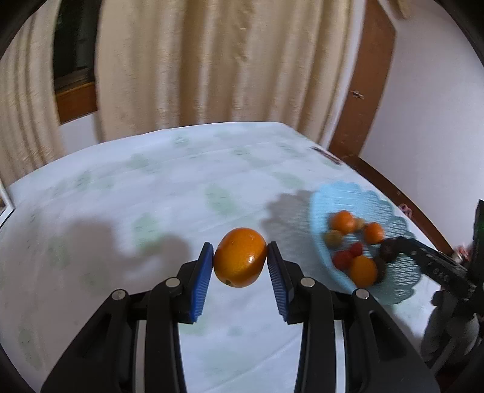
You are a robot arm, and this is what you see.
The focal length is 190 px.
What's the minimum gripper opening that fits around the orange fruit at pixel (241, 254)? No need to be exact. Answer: 0.03 meters
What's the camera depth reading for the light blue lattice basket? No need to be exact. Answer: 0.28 meters
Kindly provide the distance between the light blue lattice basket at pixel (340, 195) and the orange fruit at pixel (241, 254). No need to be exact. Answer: 0.24 meters
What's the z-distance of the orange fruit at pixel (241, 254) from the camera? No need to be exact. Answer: 0.11 meters
